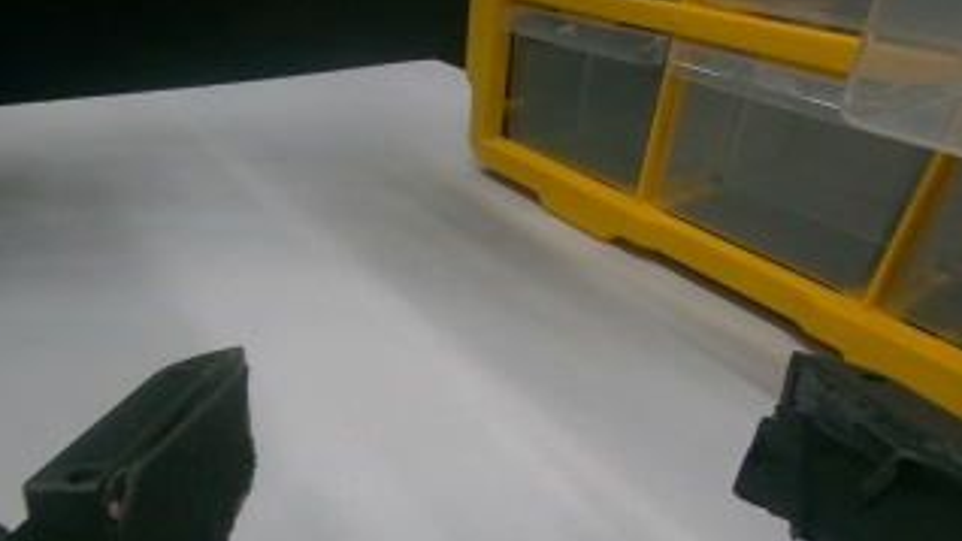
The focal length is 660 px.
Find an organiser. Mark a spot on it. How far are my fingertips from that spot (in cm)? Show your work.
Where the fingertips would meet: at (495, 388), depth ≈ 11.2 cm
Organiser: at (800, 185), depth ≈ 28.0 cm
Forward = object depth - fingertip depth = 28.0 - 11.2 = 16.8 cm
Right of the fingertips ≈ 14.4 cm
Down from the fingertips ≈ -7.7 cm
Straight-line distance = √(forward² + right² + down²) = √(16.8² + 14.4² + (-7.7)²) = 23.4 cm
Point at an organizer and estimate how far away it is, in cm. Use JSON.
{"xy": [906, 246], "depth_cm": 25.0}
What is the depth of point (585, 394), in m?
0.256
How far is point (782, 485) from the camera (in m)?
0.093
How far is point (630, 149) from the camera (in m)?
0.345
